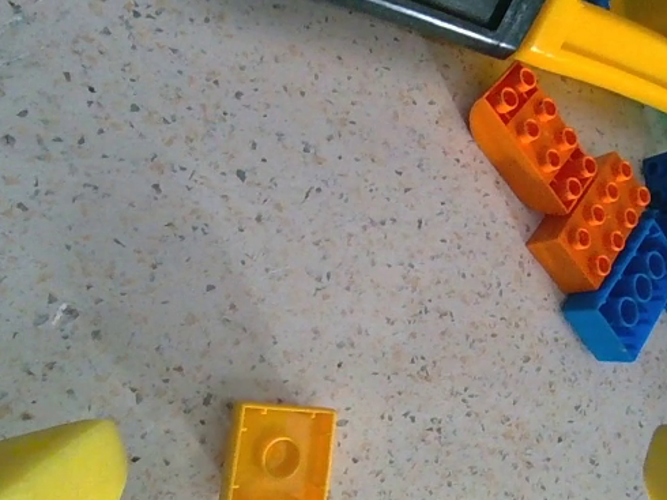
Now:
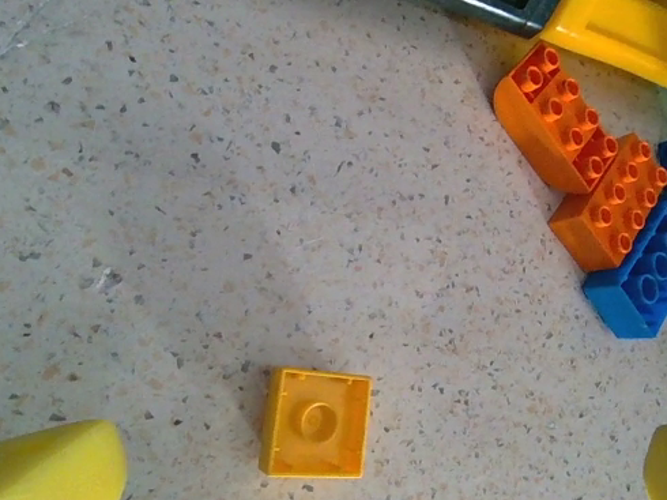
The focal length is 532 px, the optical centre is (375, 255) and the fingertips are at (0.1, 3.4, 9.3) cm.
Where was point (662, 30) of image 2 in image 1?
[642, 48]
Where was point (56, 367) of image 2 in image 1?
[8, 406]
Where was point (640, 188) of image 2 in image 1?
[620, 208]
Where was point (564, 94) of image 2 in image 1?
[541, 115]
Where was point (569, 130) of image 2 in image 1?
[546, 151]
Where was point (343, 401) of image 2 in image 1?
[306, 435]
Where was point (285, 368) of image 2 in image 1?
[246, 403]
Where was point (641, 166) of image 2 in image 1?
[622, 186]
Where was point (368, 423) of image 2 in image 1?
[333, 456]
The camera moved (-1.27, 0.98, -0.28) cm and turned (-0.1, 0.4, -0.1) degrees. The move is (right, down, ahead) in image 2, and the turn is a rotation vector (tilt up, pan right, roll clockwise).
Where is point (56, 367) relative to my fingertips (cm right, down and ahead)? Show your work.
Match in image 1: (8, 406)
Lens distortion: small
With the camera's turn undone = (8, 406) rotated by (0.1, -0.4, 0.1) degrees = (2, 405)
Shift in x = 2 - 56 = -54 px
Pixels from centre = 2 - 375 = -373 px
Depth = (focal length * move right - pixels from centre * move ahead) / shift = (532 * (-1.27) - (-373) * (-0.28)) / (-54) = (-675.64 - 104.44) / (-54) = -780.08 / (-54) = 14.4 cm
Right of the camera ≈ -8.8 cm
Down from the camera ≈ 3.1 cm
Offset = (right, down, depth) - fingertips = (-8.8, 3.1, 14.4) - (0.1, 3.4, 9.3) = (-8.9, -0.3, 5.1) cm
Would the fingertips close on that exact spot? no
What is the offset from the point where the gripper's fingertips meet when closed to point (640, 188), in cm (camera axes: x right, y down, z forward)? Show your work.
Match in image 1: (620, 208)
Lens distortion: small
With the camera's turn undone = (620, 208) rotated by (0.1, -0.4, 0.1) degrees = (616, 208)
Shift in x = 616 - 640 = -24 px
Pixels from centre = 616 - 375 = 241 px
Depth = (focal length * move right - pixels from centre * move ahead) / shift = (532 * (-1.27) - 241 * (-0.28)) / (-24) = (-675.64 - (-67.48)) / (-24) = -608.16 / (-24) = 25.3 cm
Right of the camera = (x - centre x) * depth / focal length = (640 - 375) * 25.3 / 532 = 12.6 cm
Down from the camera = (y - centre y) * depth / focal length = (188 - 255) * 25.3 / 532 = -3.2 cm
Offset = (right, down, depth) - fingertips = (12.6, -3.2, 25.3) - (0.1, 3.4, 9.3) = (12.5, -6.6, 16.0) cm
Would the fingertips close on that exact spot? no
